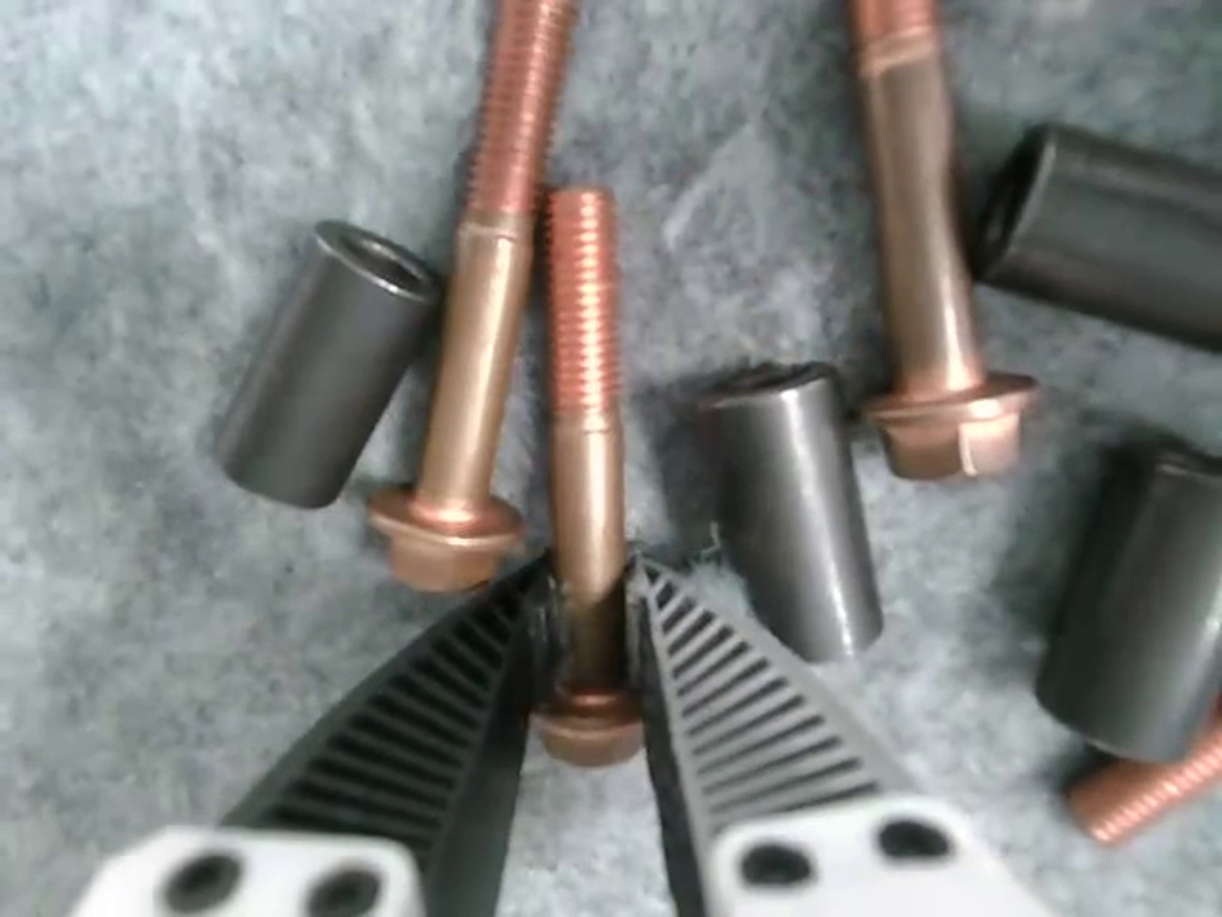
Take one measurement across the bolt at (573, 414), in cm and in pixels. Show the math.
Real size ≈ 7.1 cm
Edges: (562, 188), (591, 764)
Size in pixels = sqrt((591 - 562)^2 + (764 - 188)^2) = 577 px
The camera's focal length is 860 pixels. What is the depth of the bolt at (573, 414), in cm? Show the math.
Depth = focal length * real size / size in pixels = 860 * 7.1 / 577 = 10.6 cm
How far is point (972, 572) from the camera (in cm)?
10.9
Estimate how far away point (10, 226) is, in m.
0.12
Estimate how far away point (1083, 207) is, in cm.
8.6
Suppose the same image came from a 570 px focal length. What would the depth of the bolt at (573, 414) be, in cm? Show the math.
Depth = focal length * real size / size in pixels = 570 * 7.1 / 577 = 7.0 cm
